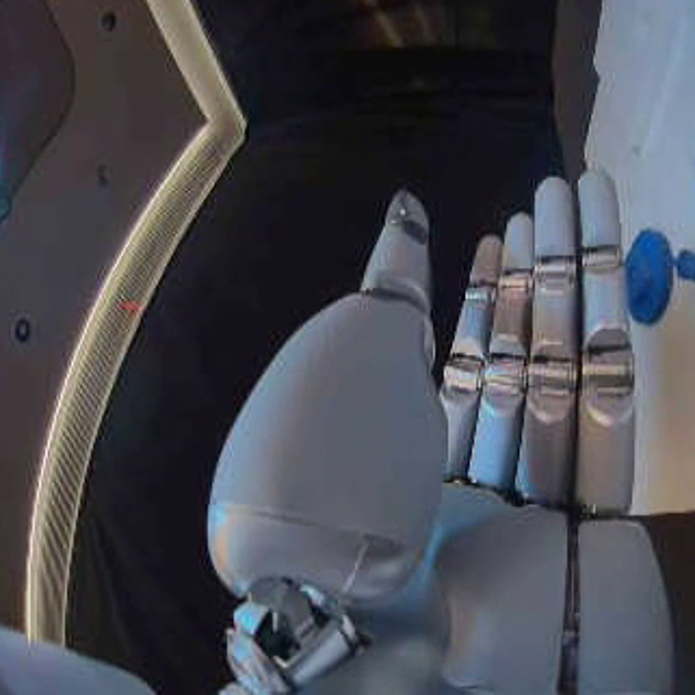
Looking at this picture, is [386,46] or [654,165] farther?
[386,46]

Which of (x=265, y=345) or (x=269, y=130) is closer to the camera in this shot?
(x=265, y=345)

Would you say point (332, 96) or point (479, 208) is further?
point (332, 96)

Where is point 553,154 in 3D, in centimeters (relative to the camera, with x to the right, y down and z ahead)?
(64.4, -49.5, 69.3)

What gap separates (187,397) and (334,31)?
139.4cm

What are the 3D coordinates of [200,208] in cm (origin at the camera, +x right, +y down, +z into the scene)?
(-86.2, -60.0, 151.7)

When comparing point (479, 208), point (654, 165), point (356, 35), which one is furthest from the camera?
point (356, 35)

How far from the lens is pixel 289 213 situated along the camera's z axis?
1124 millimetres

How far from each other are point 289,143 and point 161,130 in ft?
2.735

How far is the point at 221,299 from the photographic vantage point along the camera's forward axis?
1134 mm

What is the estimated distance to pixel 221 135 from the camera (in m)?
1.566

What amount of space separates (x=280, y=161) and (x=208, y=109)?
73.8 centimetres

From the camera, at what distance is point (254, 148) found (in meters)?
1.504

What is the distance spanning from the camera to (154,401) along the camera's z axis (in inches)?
45.20

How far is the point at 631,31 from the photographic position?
4.21 inches

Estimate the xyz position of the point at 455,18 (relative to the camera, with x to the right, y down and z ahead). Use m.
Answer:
(0.353, -0.980, 0.752)

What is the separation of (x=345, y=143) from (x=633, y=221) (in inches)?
46.29

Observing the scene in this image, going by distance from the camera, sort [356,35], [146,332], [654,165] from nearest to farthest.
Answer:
[654,165] < [356,35] < [146,332]

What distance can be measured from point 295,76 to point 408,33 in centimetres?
68.2

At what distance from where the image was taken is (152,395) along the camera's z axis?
1168 millimetres

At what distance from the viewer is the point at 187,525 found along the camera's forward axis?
2.917 feet

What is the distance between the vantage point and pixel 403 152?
0.965m

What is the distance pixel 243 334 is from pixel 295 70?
45.37 inches
